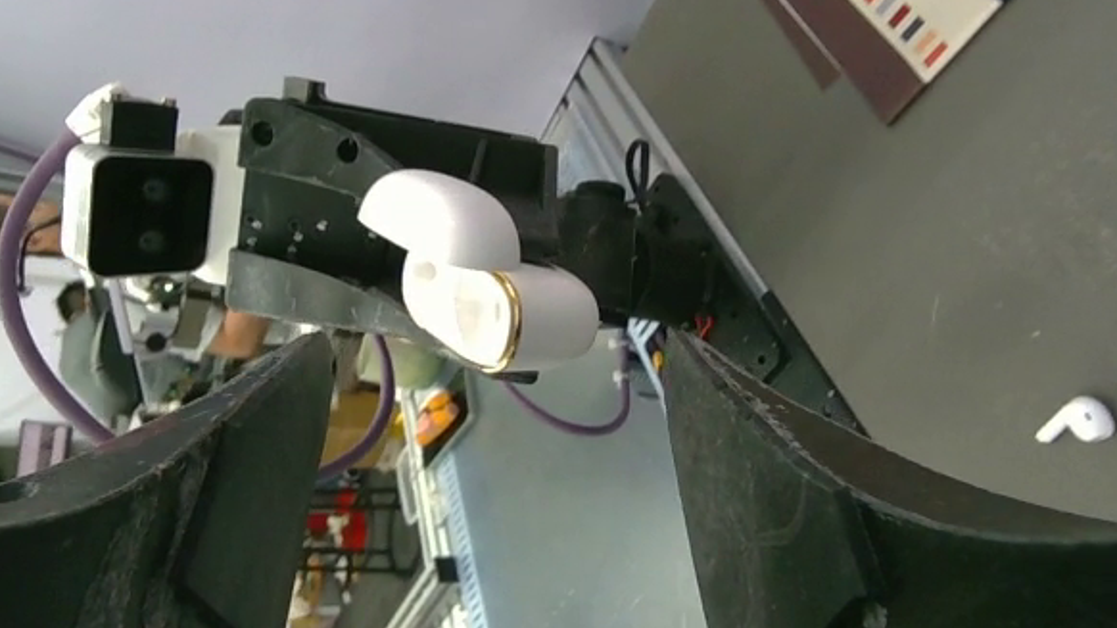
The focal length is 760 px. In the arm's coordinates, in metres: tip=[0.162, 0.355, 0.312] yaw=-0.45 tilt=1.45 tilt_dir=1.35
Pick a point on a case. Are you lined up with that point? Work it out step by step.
Case: at (480, 285)
Going straight down, the gripper lands: right of the picture
Error right in the picture ~ -0.007 m
Error up in the picture ~ 0.014 m
Picture right, in the arm's axes = (cos(yaw), sin(yaw)) = (cos(-0.45), sin(-0.45)) = (0.900, -0.435)
Picture up, in the arm's axes = (-sin(yaw), cos(yaw)) = (0.435, 0.900)
Move = error right * picture right + error up * picture up = -0.007 * (0.900, -0.435) + 0.014 * (0.435, 0.900) = (0.000, 0.016) m
Goal = tip + move = (0.162, 0.355) + (0.000, 0.016) = (0.162, 0.371) m
Length of the move = sqrt(0.000**2 + 0.016**2) = 0.016 m
Lined up (within 0.02 m)? 0.016 < 0.02, so yes
